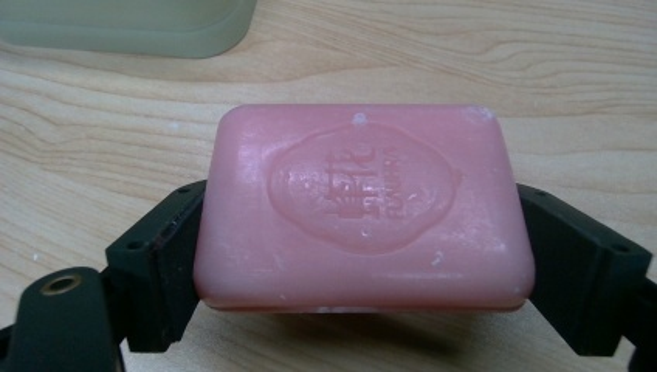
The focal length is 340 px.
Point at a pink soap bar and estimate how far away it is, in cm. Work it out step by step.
Position in the image: (361, 205)
Edges: (205, 208), (519, 208)
Span in pixels = 519 - 205 = 314 px
True span: about 7.0 cm
Depth = focal length * true span / span in pixels = 340 * 7.0 / 314 = 7.6 cm
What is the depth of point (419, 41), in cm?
14.6
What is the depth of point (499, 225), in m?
0.07
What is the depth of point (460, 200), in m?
0.07
